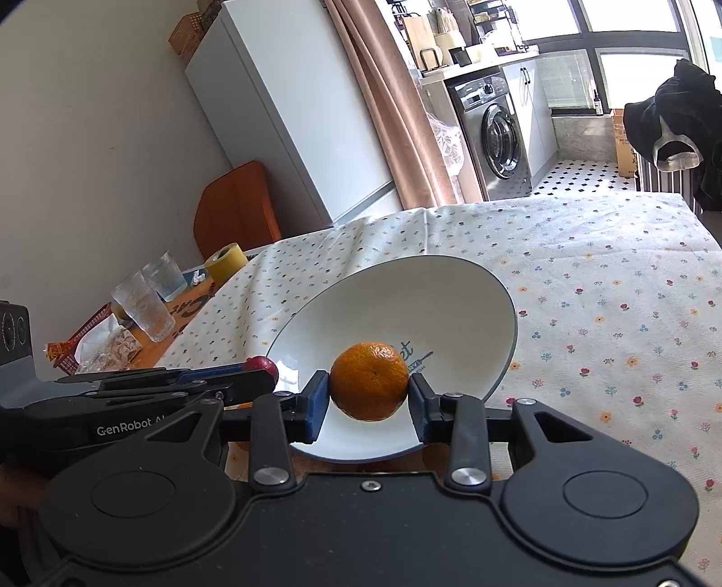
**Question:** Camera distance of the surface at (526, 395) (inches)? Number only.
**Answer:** 8.1

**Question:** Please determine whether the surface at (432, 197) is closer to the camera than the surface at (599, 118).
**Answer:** yes

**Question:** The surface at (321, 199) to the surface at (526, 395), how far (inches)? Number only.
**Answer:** 38.6

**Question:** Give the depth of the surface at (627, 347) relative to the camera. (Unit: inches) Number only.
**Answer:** 7.5

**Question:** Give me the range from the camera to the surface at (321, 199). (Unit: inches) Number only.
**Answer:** 41.9

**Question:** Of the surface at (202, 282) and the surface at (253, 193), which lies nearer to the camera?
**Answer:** surface at (202, 282)

